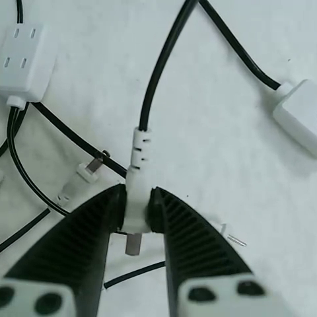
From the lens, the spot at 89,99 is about 8.0 in away.
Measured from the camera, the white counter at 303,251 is 7.4 in away.
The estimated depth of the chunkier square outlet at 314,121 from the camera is 7.0 in.
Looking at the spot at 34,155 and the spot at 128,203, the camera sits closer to the spot at 128,203.
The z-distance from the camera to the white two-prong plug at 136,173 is 5.1 in.
